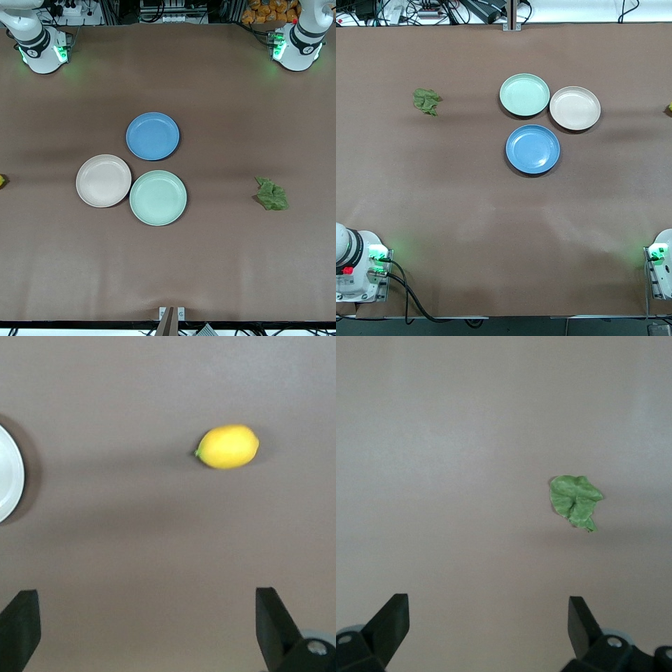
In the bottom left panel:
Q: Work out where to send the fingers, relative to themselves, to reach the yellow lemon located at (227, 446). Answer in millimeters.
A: right: 91 millimeters, then up: 37 millimeters, then forward: 362 millimeters
